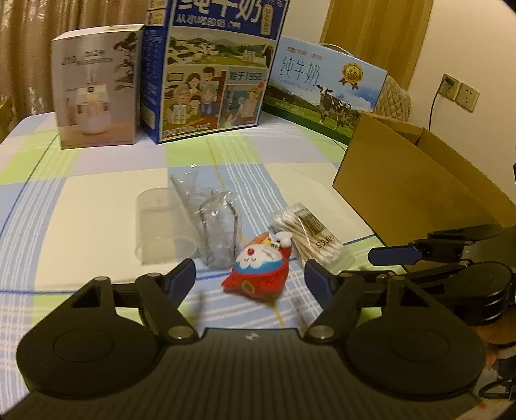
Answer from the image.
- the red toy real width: 0.043 m
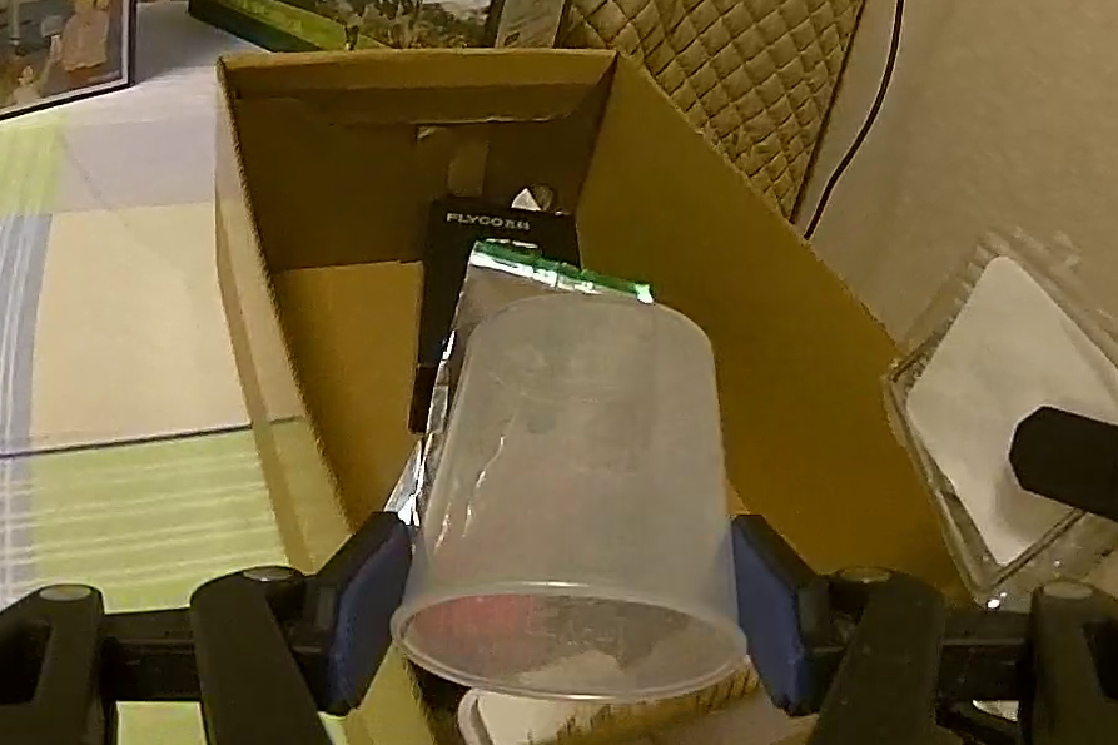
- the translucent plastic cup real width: 0.049 m
